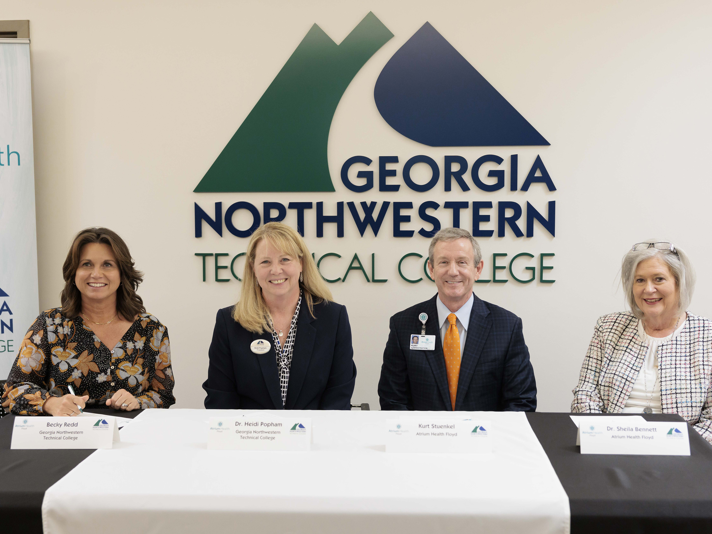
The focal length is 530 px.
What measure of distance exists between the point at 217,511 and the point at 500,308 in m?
1.66

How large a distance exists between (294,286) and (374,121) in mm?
1444

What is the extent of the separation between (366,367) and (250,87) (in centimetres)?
192

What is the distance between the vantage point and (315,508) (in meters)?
1.24

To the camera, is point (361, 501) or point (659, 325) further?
point (659, 325)

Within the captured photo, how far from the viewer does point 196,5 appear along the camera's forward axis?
132 inches

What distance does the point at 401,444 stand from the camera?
1.49 meters

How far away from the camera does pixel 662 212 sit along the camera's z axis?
3.22 meters

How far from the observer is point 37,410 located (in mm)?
2041

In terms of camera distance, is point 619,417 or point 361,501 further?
point 619,417

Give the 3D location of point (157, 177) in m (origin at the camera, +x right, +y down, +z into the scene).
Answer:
(-1.27, -0.58, 3.45)

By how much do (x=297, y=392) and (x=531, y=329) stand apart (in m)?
1.73

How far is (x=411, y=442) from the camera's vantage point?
1.49 m

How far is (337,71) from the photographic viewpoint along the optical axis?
334 cm

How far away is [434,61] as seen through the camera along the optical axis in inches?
129

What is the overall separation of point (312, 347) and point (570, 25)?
2511 mm

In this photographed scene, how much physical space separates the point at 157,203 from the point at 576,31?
282cm

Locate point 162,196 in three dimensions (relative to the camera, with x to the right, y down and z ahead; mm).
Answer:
(-1242, -454, 3458)

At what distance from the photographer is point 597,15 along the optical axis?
319 centimetres

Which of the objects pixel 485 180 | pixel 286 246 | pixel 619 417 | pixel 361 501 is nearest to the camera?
pixel 361 501

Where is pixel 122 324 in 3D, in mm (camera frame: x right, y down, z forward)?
(-1037, 253, 2389)

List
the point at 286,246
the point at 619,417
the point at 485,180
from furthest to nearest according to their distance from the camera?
the point at 485,180 > the point at 286,246 > the point at 619,417

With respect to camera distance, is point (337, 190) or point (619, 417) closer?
point (619, 417)
